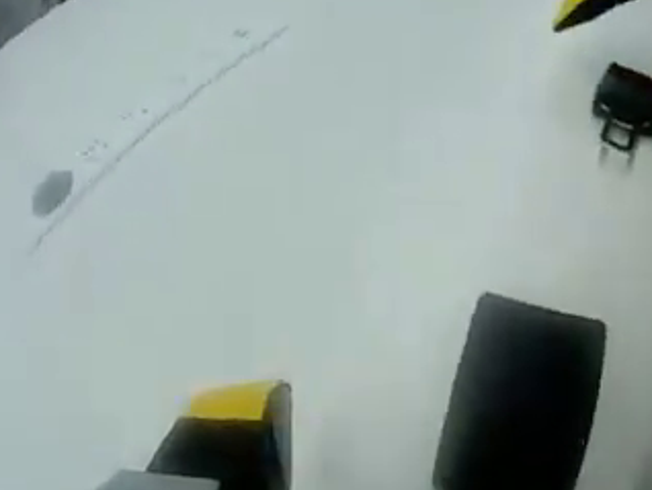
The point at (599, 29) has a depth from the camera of 31.6 cm.
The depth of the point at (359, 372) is 16.8 cm.
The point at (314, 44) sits 33.6 cm from the camera.
